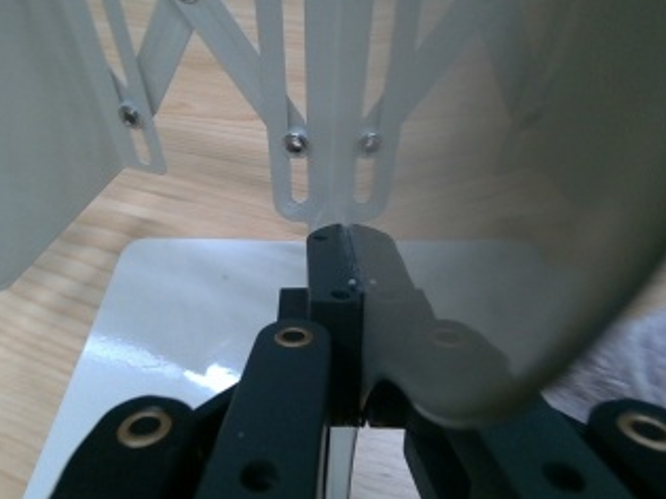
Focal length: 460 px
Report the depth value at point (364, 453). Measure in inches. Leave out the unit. 5.3
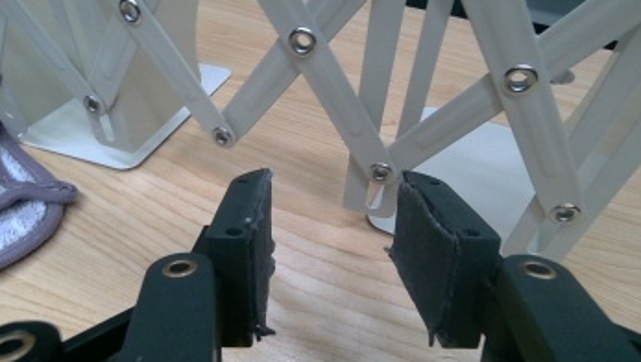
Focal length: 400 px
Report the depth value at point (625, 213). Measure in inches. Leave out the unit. 9.2
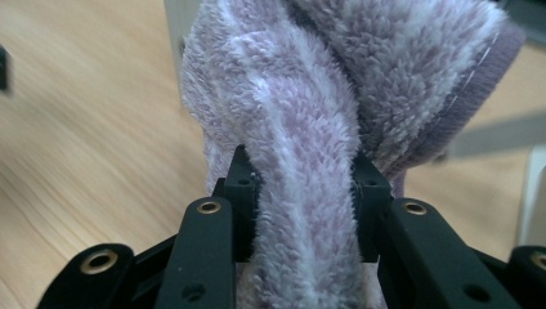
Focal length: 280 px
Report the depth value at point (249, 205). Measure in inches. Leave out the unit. 2.9
